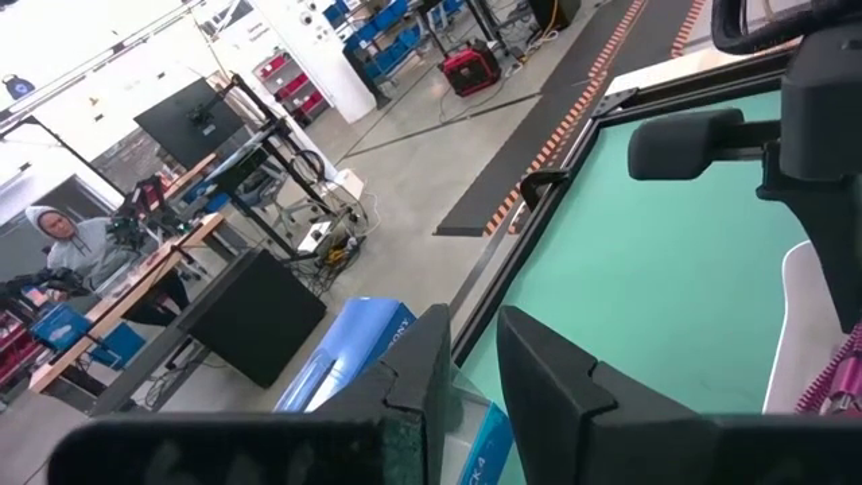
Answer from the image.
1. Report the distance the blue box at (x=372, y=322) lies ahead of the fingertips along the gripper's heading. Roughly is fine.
around 19 centimeters
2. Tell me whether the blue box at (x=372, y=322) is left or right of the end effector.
left
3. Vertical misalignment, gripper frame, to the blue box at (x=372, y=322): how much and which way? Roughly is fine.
11 centimeters down
